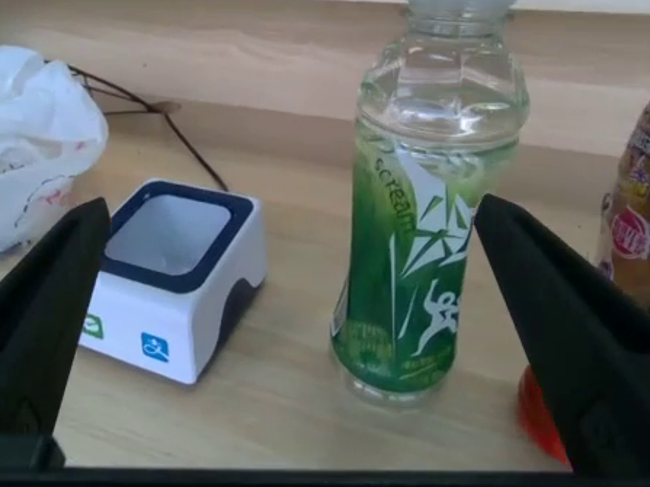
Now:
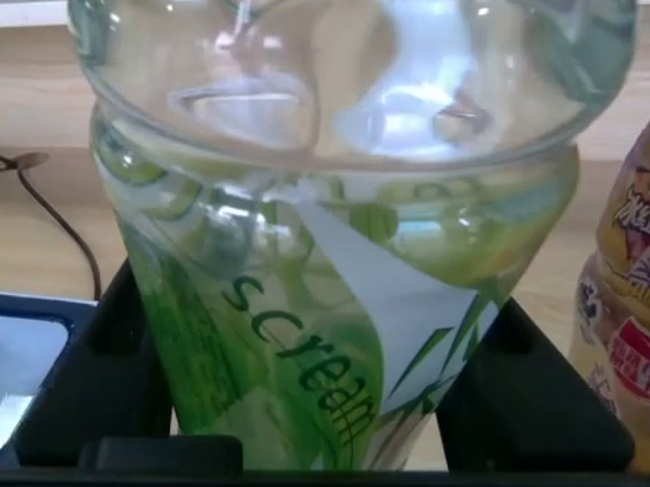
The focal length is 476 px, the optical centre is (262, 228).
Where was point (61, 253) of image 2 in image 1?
[197, 178]
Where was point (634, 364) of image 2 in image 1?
[624, 232]
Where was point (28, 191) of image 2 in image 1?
[167, 130]
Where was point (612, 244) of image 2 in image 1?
[624, 160]
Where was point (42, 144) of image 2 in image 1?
[173, 95]
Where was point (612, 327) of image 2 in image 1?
[615, 213]
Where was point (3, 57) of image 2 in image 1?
[159, 18]
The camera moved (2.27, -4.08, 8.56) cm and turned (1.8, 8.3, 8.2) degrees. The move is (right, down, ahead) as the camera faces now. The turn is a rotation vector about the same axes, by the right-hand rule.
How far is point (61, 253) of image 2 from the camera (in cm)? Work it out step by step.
Same point in image 1: (197, 178)
Lens distortion: small
Corrected for the turn = (197, 178) rotated by (-1.8, -8.3, -8.2) degrees = (120, 207)
Shift in x = 120 - 61 = 59 px
Pixels from centre = 120 - 262 = -142 px
Depth = (focal length · move right - pixels from centre · move ahead) / shift = (476 · 2.27 - (-142) · 8.56) / 59 = (1080.52 - (-1215.52)) / 59 = 2296.04 / 59 = 38.9 cm
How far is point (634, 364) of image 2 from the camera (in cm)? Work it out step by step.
Same point in image 1: (624, 232)
Lens distortion: small
Corrected for the turn = (624, 232) rotated by (-1.8, -8.3, -8.2) degrees = (524, 204)
Shift in y = 204 - 364 = -160 px
Pixels from centre = 204 - 228 = -24 px
Depth = (focal length · move down - pixels from centre · move ahead) / shift = (476 · (-4.08) - (-24) · 8.56) / (-160) = (-1942.08 - (-205.44)) / (-160) = -1736.64 / (-160) = 10.9 cm
